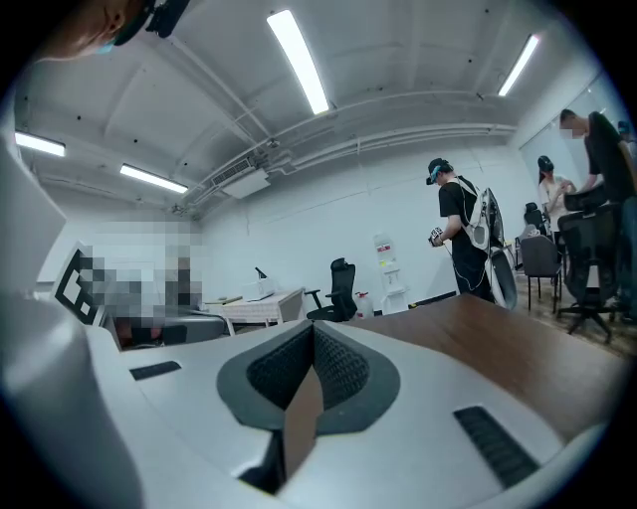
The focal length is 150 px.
Find the depth of point x=344, y=198.
Answer: 8.5 feet
In this picture, how far from the camera is point x=358, y=130?
Answer: 7.8 feet
what depth is point x=356, y=234 at
Answer: 8.1 feet
Find the distance between point x=405, y=228 and the camera.
Answer: 7.3 feet
Please estimate how far point x=356, y=234 lies from point x=358, y=130.
Answer: 6.6 feet
how far point x=413, y=257 from point x=405, y=228
Answer: 1.6 feet
